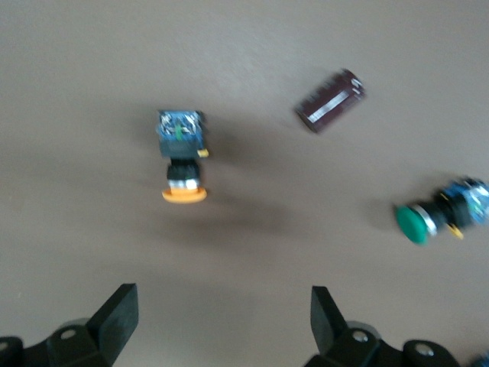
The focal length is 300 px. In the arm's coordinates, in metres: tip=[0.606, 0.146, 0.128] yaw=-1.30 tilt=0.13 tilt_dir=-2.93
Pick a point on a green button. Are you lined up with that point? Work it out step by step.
Green button: at (435, 216)
Spot straight below the gripper: (235, 212)
Offset right in the picture ≈ 0.184 m
Offset up in the picture ≈ 0.001 m
Picture right, in the arm's axes = (cos(yaw), sin(yaw)) = (cos(-1.30), sin(-1.30)) = (0.267, -0.964)
Picture up, in the arm's axes = (-sin(yaw), cos(yaw)) = (0.964, 0.267)
Move = offset right · picture right + offset up · picture up = 0.184 · (0.267, -0.964) + 0.001 · (0.964, 0.267) = (0.050, -0.177) m
Target = tip + move = (0.606, 0.146) + (0.050, -0.177) = (0.656, -0.031) m
Length of the move = √(0.050² + (-0.177)²) = 0.184 m
Lined up (within 0.02 m)? 0.184 ≥ 0.02, so no
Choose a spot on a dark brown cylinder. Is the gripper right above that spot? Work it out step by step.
Dark brown cylinder: at (330, 102)
Spot straight below the gripper: (235, 212)
Offset right in the picture ≈ 0.082 m
Offset up in the picture ≈ 0.103 m
Picture right, in the arm's axes = (cos(yaw), sin(yaw)) = (cos(-1.30), sin(-1.30)) = (0.267, -0.964)
Picture up, in the arm's axes = (-sin(yaw), cos(yaw)) = (0.964, 0.267)
Move = offset right · picture right + offset up · picture up = 0.082 · (0.267, -0.964) + 0.103 · (0.964, 0.267) = (0.121, -0.052) m
Target = tip + move = (0.606, 0.146) + (0.121, -0.052) = (0.727, 0.094) m
Length of the move = √(0.121² + (-0.052)²) = 0.132 m
Lined up (within 0.02 m)? 0.132 ≥ 0.02, so no
